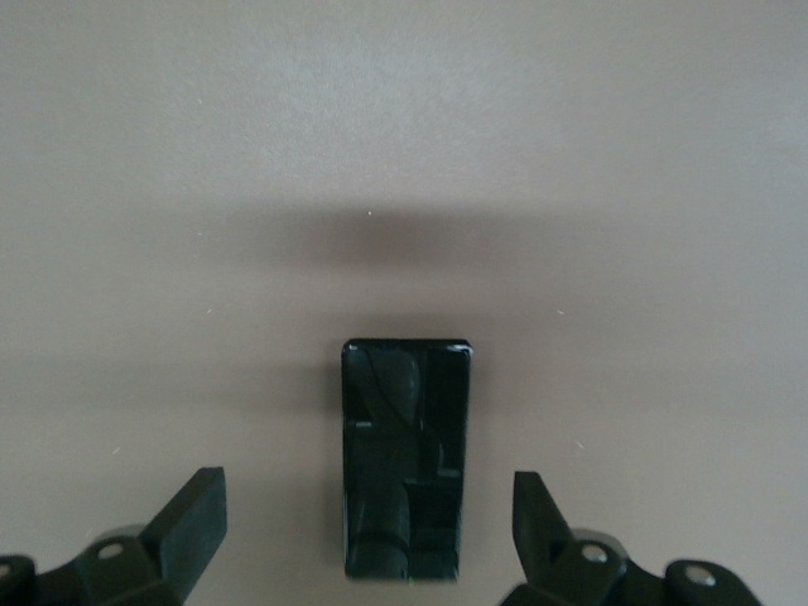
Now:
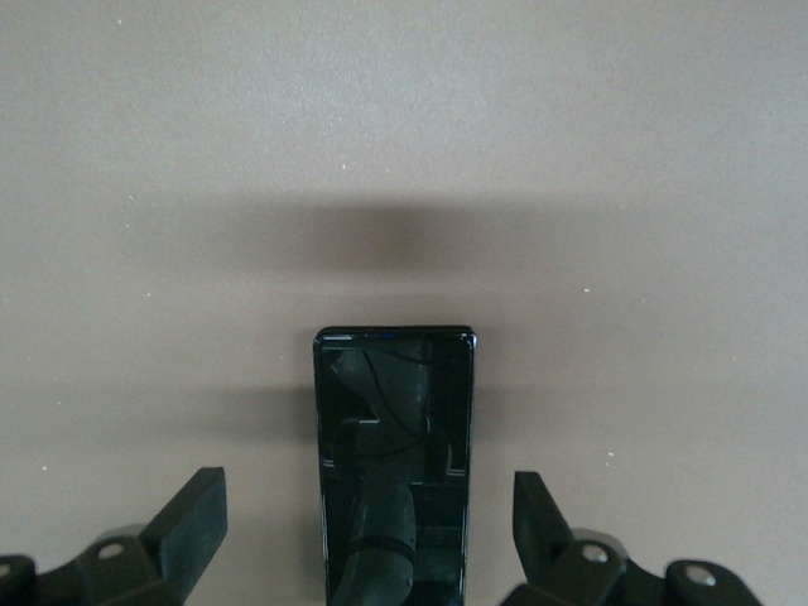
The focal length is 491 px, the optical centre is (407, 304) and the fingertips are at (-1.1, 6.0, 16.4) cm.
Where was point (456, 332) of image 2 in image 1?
[455, 344]
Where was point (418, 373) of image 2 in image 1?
[412, 372]
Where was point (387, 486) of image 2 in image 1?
[384, 485]
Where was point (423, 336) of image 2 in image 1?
[423, 347]
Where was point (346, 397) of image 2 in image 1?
[354, 394]
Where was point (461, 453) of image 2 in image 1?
[454, 454]
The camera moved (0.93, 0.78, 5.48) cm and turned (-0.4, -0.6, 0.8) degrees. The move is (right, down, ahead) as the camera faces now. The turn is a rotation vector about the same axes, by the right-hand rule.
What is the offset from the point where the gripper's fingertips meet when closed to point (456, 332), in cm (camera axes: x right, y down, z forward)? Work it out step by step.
In image 1: (455, 344)
Lens distortion: small
Without the rotation = (455, 344) rotated by (0.4, 0.6, -0.8) degrees = (461, 340)
Shift in y = 340 - 332 = 8 px, too small to triangulate
Depth ≈ 21.2 cm
Right of the camera = (x - centre x) × depth / focal length = (456 - 407) × 21.2 / 491 = 2.1 cm
Down from the camera = (y - centre y) × depth / focal length = (332 - 304) × 21.2 / 491 = 1.2 cm
Offset = (right, down, depth) - fingertips = (2.1, 1.2, 21.2) - (-1.1, 6.0, 16.4) = (3.2, -4.8, 4.8) cm
Would closing now pinch that exact spot? no
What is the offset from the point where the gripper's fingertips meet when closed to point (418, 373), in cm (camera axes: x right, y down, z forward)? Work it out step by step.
In image 1: (412, 372)
Lens distortion: small
Without the rotation = (412, 372) rotated by (0.4, 0.6, -0.8) degrees = (418, 368)
Shift in y = 368 - 373 = -5 px, too small to triangulate
Depth ≈ 21.4 cm
Right of the camera = (x - centre x) × depth / focal length = (418 - 407) × 21.4 / 491 = 0.5 cm
Down from the camera = (y - centre y) × depth / focal length = (373 - 304) × 21.4 / 491 = 3.0 cm
Offset = (right, down, depth) - fingertips = (0.5, 3.0, 21.4) - (-1.1, 6.0, 16.4) = (1.6, -3.0, 5.0) cm
Would closing now pinch that exact spot? no
